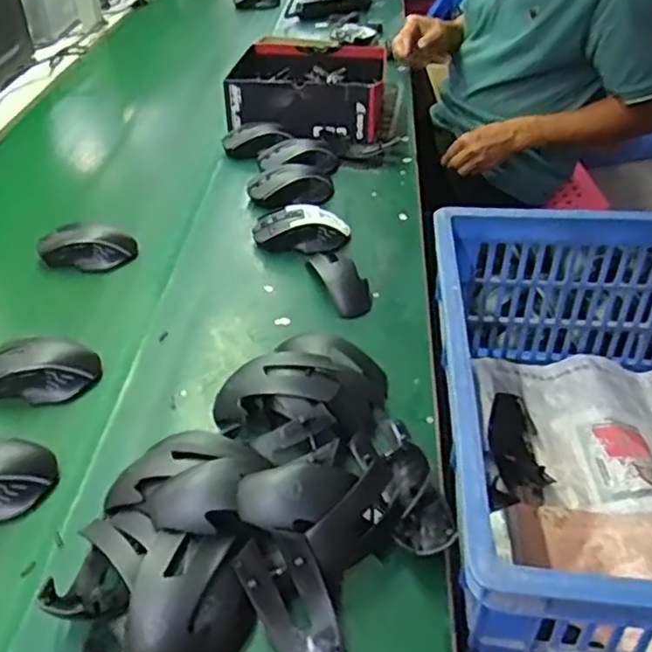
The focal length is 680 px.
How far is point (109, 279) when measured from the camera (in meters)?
0.805

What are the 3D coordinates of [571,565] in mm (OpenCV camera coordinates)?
(221, 215, 629)

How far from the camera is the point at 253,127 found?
1011 millimetres

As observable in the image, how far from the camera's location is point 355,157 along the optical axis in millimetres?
1024

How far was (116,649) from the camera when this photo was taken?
45.3 centimetres

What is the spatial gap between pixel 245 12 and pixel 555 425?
1425 mm

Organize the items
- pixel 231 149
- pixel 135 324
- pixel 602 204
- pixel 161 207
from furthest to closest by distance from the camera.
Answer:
pixel 602 204 > pixel 231 149 > pixel 161 207 > pixel 135 324

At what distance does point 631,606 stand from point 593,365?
1.525 ft

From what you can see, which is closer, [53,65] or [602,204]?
[53,65]

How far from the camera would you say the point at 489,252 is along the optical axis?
0.798 m

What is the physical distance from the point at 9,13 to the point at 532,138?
104.0cm

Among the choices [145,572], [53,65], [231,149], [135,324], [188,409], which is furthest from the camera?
[53,65]

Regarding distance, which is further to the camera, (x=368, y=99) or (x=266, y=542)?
(x=368, y=99)

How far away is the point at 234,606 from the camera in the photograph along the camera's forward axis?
1.507 ft

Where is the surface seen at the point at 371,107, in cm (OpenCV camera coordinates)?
(7.0, -33.8, 103.3)

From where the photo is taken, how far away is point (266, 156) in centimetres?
96.9

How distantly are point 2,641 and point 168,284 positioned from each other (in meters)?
0.407

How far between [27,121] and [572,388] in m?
1.004

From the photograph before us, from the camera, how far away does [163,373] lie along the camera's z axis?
0.664m

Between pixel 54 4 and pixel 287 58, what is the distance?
685 mm

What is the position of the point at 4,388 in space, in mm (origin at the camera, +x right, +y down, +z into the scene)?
(-307, 59, 642)

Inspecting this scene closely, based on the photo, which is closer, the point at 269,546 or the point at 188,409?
the point at 269,546

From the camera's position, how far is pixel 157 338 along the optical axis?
2.303ft
